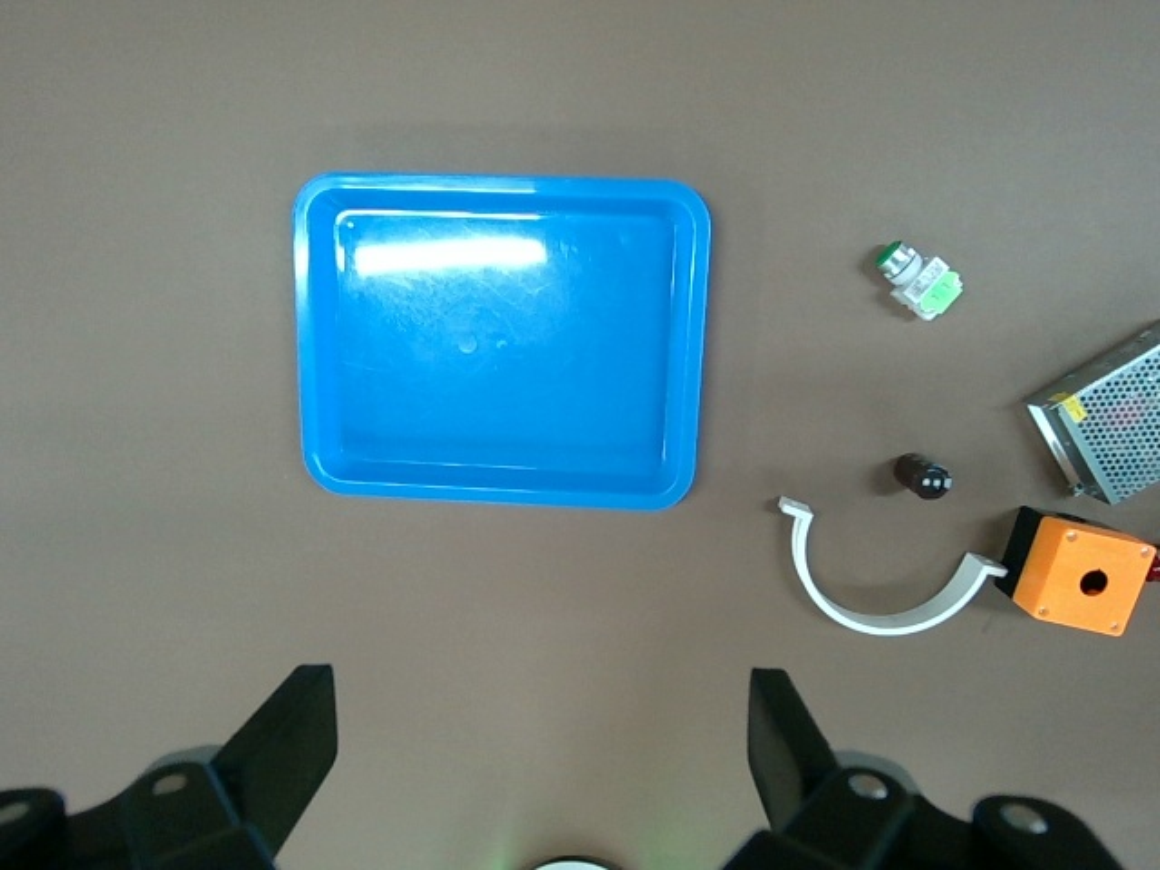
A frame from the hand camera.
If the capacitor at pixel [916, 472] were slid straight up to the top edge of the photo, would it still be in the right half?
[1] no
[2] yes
[2]
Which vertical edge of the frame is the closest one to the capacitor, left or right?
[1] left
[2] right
[2]
